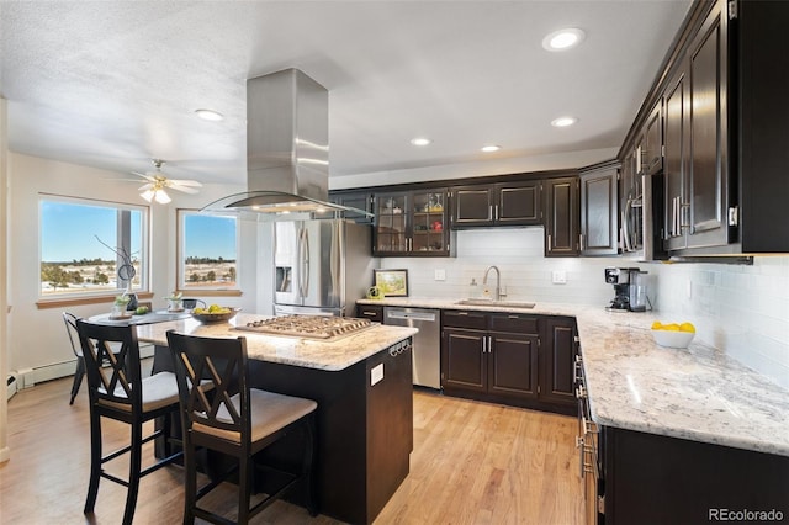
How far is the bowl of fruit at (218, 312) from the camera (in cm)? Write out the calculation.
Endpoints: (192, 316), (238, 310)
Physical size ≈ 33.3 cm
Size in pixels = √((238 - 192)² + (316 - 310)²) = 46 px
Focal length ≈ 380 px
Depth = focal length · physical size / size in pixels = 380 · 33.3 / 46 = 275.1 cm
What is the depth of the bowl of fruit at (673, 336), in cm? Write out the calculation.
Endpoints: (651, 333), (695, 335)
Physical size ≈ 23.5 cm
Size in pixels = √((695 - 651)² + (335 - 333)²) = 44 px
Depth = focal length · physical size / size in pixels = 380 · 23.5 / 44 = 203.0 cm
